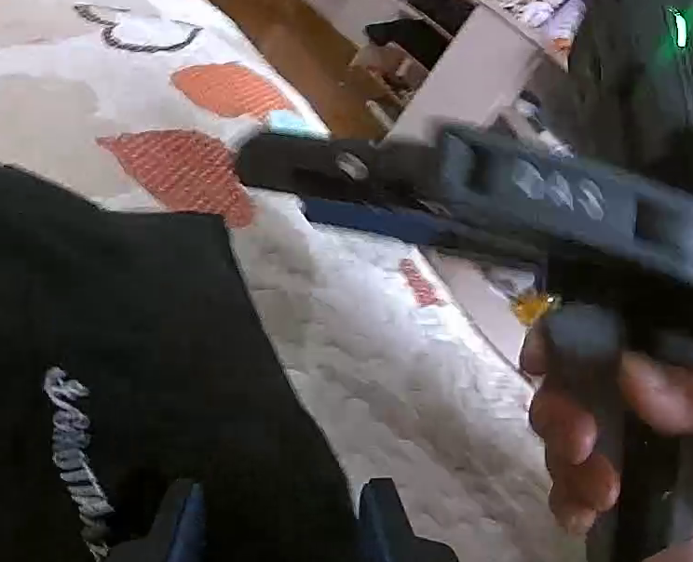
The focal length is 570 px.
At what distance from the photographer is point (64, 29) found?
0.359 m

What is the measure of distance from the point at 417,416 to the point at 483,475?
0.148ft

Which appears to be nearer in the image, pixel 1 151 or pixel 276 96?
pixel 1 151

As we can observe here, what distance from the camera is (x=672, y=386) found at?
137 mm

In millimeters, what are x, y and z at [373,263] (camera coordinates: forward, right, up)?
(351, 16, 11)

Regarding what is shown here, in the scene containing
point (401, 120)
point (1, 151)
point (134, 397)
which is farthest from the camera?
point (401, 120)

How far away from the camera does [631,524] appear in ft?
0.478

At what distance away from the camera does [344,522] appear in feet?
0.616

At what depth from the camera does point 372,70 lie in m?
2.274

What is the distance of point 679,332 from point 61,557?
0.573 ft

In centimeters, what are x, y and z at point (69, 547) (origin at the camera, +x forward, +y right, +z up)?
(12.6, -7.2, -6.9)

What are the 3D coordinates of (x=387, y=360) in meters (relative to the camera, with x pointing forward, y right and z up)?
(0.288, 0.021, -0.040)

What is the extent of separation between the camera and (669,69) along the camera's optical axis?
12.7 centimetres

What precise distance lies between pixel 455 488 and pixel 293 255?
0.145m

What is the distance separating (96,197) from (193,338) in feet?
0.332

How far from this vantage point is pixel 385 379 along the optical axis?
10.86 inches

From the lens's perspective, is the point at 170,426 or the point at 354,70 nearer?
the point at 170,426

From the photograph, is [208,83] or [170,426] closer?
[170,426]

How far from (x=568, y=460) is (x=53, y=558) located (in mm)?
145

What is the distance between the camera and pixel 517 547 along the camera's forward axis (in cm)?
24.1

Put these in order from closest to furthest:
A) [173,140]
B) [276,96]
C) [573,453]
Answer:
1. [573,453]
2. [173,140]
3. [276,96]

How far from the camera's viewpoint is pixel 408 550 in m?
0.092

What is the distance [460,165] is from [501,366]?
0.890ft
